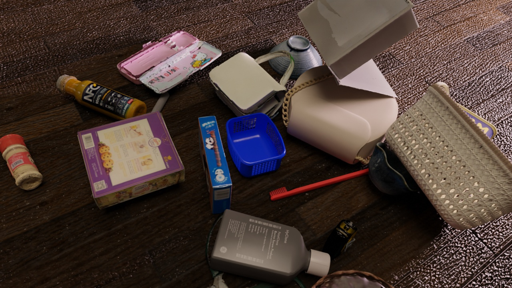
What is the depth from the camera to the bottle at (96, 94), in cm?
73.8
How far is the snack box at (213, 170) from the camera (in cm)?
64.3
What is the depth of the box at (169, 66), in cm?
84.0
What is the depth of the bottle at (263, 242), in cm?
56.1
